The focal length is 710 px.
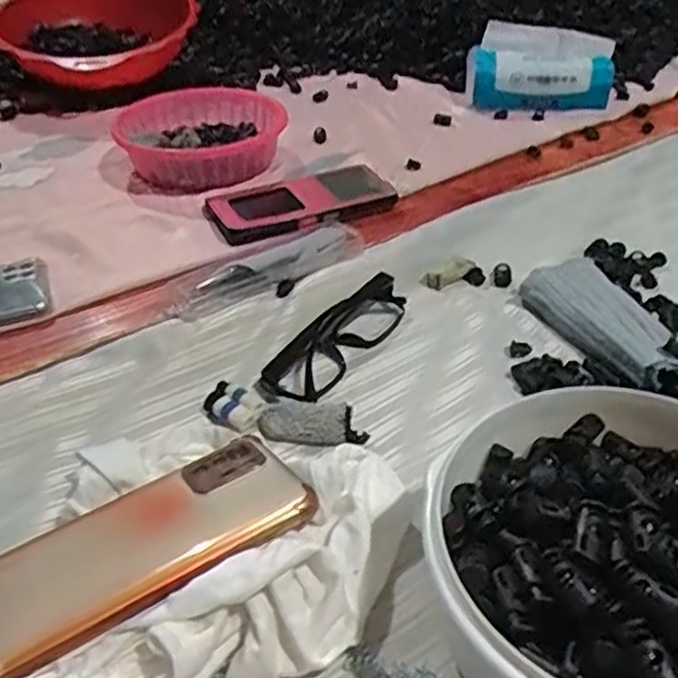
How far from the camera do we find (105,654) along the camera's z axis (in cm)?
29.6

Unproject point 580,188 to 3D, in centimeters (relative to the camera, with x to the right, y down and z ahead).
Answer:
(23.7, -14.7, 69.3)

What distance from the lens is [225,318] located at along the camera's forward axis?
50.7 centimetres

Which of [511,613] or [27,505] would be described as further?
[27,505]

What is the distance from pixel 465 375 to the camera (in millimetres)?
466

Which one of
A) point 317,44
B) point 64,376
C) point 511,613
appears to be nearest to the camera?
point 511,613

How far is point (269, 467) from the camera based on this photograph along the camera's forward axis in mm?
364

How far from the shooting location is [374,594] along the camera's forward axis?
0.334 m

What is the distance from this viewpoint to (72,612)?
0.302m

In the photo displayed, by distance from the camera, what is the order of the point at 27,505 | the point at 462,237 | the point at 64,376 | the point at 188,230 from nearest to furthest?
the point at 27,505
the point at 64,376
the point at 462,237
the point at 188,230

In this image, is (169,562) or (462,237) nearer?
(169,562)

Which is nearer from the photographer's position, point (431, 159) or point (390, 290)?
point (390, 290)

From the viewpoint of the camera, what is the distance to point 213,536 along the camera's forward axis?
0.328m

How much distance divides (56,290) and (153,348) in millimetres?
165

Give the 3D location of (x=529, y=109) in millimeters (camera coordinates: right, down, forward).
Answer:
(224, -270, 830)

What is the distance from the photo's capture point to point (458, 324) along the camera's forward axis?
0.515 meters

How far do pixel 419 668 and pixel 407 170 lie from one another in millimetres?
535

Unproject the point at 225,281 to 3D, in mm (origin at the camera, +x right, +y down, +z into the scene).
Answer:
(-83, -42, 521)

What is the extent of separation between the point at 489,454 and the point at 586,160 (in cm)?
51.4

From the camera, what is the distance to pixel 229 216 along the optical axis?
67.2cm

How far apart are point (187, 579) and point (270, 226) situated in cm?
38.9

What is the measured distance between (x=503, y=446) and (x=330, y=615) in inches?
4.41

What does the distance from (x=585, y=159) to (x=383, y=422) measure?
1.515 feet
